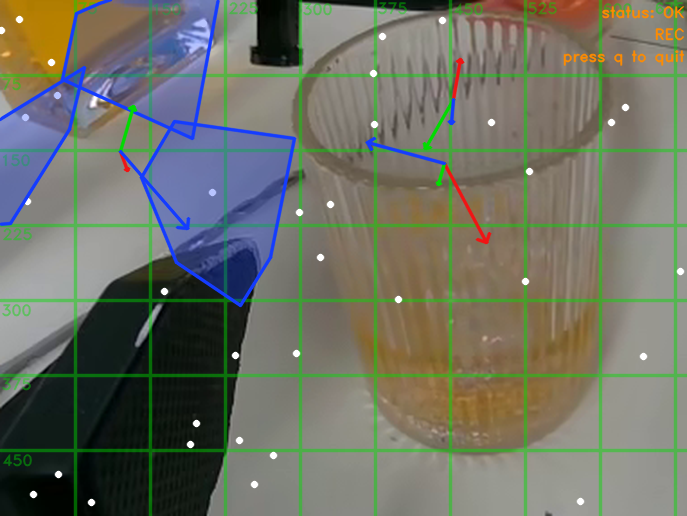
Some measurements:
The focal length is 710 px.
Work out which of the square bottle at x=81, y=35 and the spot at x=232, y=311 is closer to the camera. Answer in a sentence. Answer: Of the square bottle at x=81, y=35 and the spot at x=232, y=311, the lower depth value goes to the spot at x=232, y=311.
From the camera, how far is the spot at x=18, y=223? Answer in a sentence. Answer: From where the picture was taken, the spot at x=18, y=223 is about 29.4 centimeters away.
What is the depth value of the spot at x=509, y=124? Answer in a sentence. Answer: The spot at x=509, y=124 appears at a camera distance of 17.1 centimeters.
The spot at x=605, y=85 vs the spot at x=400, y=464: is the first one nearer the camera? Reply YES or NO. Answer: YES
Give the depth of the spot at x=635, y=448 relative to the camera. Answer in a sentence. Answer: The estimated depth of the spot at x=635, y=448 from the camera is 18.0 centimeters.
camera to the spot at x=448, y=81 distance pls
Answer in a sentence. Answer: Measured from the camera, the spot at x=448, y=81 is 17.0 centimeters away.
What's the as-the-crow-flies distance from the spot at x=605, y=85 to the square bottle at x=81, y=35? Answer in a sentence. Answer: The real-world distance between the spot at x=605, y=85 and the square bottle at x=81, y=35 is approximately 24.9 centimeters.
